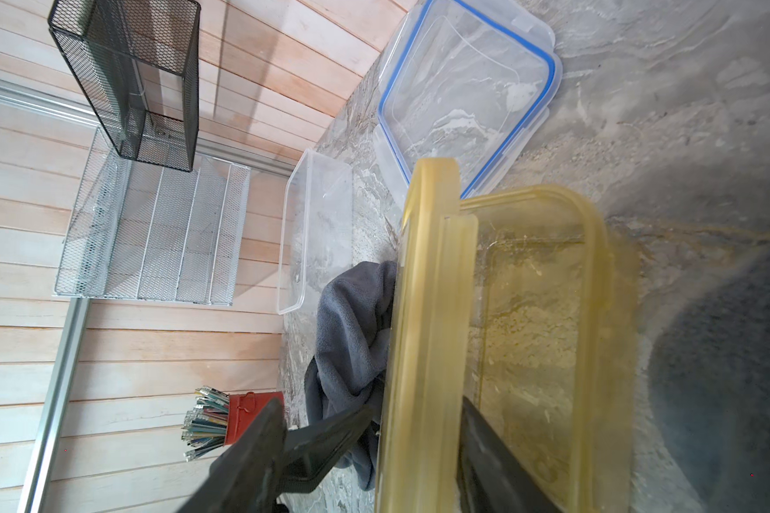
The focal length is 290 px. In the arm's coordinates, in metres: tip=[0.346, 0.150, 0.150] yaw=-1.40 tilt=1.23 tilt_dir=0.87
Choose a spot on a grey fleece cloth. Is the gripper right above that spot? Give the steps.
Grey fleece cloth: pixel (705, 384)
Spot straight below the gripper: (599, 393)
Error right in the image ≈ 0.042 m
Error up in the image ≈ 0.007 m
Image right, in the arm's axes = (cos(yaw), sin(yaw)) = (cos(-1.40), sin(-1.40)) = (0.170, -0.985)
Image up, in the arm's axes = (-sin(yaw), cos(yaw)) = (0.985, 0.170)
Move = error right × image right + error up × image up = 0.042 × (0.170, -0.985) + 0.007 × (0.985, 0.170) = (0.014, -0.040) m
Goal = tip + move = (0.346, 0.150) + (0.014, -0.040) = (0.360, 0.110) m
Distance to move = √(0.014² + (-0.040)²) = 0.042 m
Lined up (within 0.02 m)? 0.042 ≥ 0.02, so no
